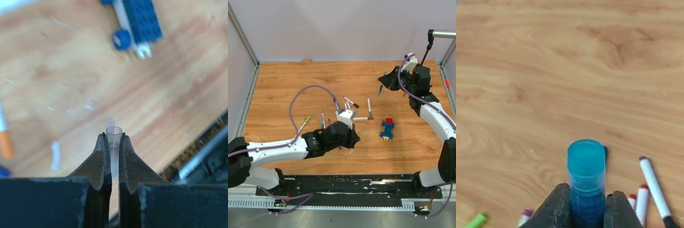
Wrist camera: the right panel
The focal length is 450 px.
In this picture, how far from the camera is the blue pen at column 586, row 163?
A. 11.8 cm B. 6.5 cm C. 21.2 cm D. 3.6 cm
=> A.
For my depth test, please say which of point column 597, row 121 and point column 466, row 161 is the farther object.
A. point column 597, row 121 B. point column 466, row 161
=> B.
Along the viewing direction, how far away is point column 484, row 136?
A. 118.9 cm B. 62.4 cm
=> B.
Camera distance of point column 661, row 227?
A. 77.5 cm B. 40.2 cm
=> B.
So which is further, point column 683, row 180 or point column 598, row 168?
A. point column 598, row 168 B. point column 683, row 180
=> B.
